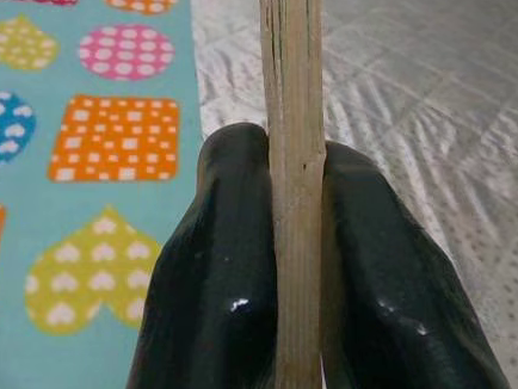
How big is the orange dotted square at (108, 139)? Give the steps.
Actual size ≈ 13.1 cm
Edge pixels: (56, 138), (177, 142)
Apparent size = √((177 - 56)² + (142 - 138)²) = 121 px
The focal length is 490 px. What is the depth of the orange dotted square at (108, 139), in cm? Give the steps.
Distance = focal length × actual size / apparent size = 490 × 13.1 / 121 = 53.0 cm
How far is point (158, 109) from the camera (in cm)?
59.5
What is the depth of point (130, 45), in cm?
68.3
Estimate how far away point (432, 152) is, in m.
0.62
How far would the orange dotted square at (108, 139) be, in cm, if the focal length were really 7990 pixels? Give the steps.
Distance = focal length × actual size / apparent size = 7990 × 13.1 / 121 = 865.0 cm
